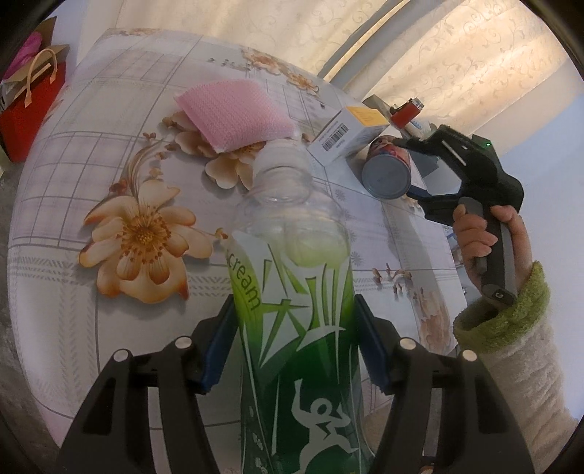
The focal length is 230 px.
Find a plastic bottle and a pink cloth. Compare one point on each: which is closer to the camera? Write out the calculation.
Plastic bottle: at (288, 262), depth ≈ 8.8 cm
Pink cloth: at (236, 114), depth ≈ 16.1 cm
Depths: 8.8 < 16.1
Closer: plastic bottle
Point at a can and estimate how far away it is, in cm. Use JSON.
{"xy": [386, 175], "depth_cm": 24.9}
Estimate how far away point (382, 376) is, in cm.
6.4
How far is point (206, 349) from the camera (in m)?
0.071
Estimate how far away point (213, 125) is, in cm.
15.2
